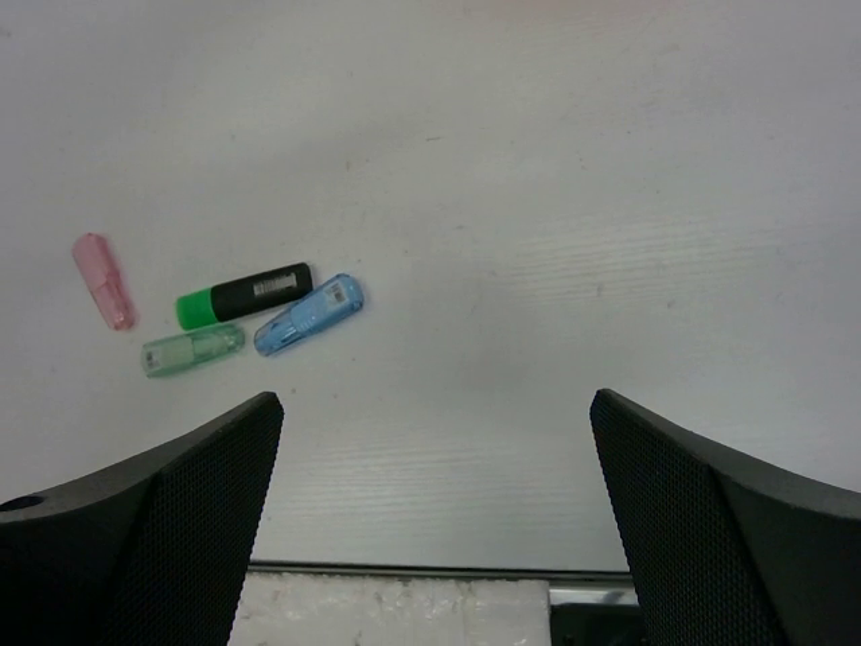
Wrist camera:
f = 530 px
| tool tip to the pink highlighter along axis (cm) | 23.1 |
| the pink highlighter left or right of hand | left |
